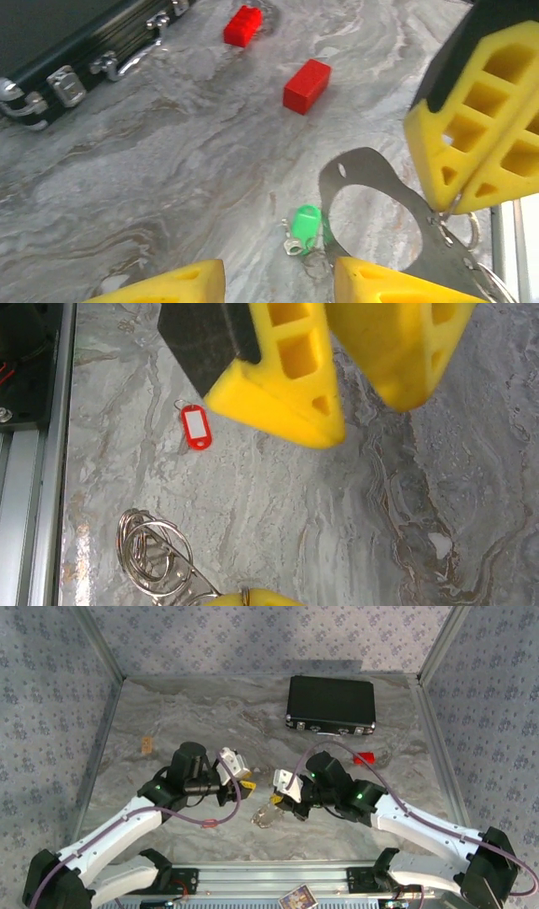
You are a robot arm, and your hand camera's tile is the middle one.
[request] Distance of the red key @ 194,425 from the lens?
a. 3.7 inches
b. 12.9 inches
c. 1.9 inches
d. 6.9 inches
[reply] b. 12.9 inches
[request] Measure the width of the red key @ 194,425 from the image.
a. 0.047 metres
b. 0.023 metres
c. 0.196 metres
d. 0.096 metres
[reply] b. 0.023 metres
